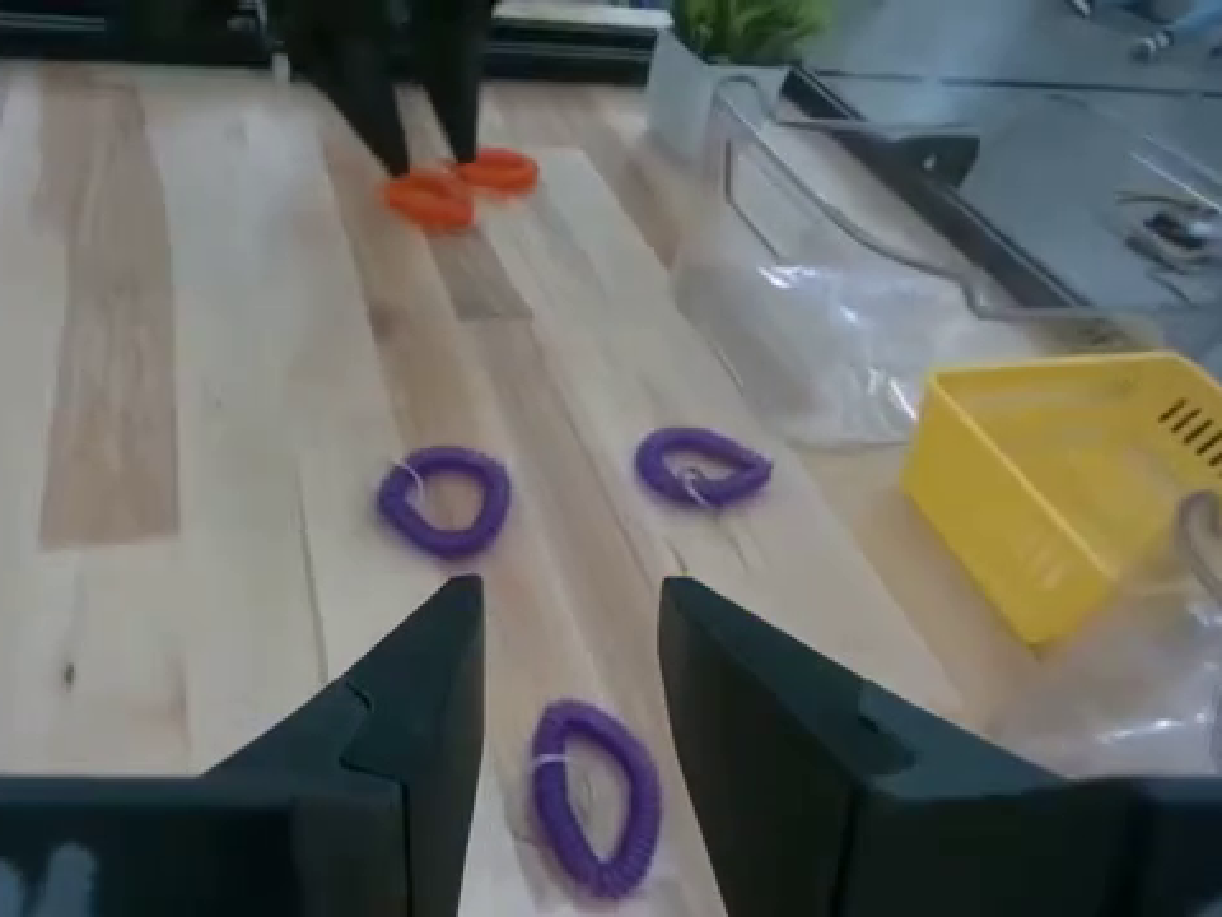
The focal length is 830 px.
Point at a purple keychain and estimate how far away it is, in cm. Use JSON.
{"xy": [454, 459], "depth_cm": 32.5}
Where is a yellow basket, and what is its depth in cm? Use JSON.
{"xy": [1065, 449], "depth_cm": 38.2}
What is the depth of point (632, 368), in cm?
39.3
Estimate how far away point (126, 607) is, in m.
0.263
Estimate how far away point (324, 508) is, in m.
0.304
